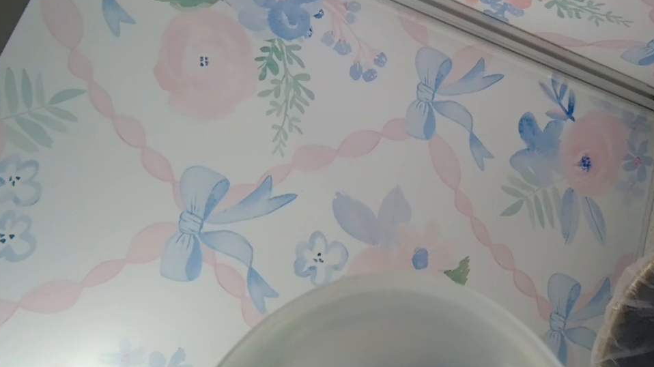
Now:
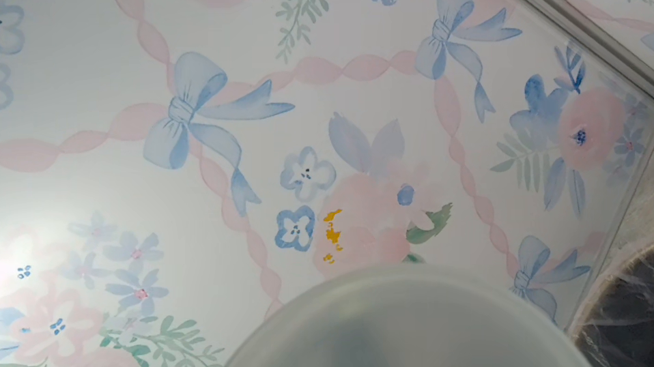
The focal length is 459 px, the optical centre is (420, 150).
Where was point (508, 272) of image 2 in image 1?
[541, 315]
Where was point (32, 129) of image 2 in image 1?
[56, 271]
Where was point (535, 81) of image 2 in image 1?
[527, 119]
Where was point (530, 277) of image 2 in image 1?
[566, 317]
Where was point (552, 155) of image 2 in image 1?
[561, 187]
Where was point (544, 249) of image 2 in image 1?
[574, 284]
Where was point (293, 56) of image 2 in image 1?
[288, 149]
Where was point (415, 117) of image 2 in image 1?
[415, 180]
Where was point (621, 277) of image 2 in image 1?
[628, 304]
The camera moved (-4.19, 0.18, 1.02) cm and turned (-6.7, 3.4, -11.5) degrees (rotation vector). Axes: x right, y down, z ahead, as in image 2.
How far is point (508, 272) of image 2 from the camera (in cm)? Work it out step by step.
Match in image 1: (541, 315)
Lens distortion: small, but non-square pixels can throw off triangulation
Estimated depth ≈ 76.1 cm
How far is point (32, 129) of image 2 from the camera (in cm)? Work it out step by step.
Match in image 1: (56, 271)
Lens distortion: small, but non-square pixels can throw off triangulation
Estimated depth ≈ 53.1 cm
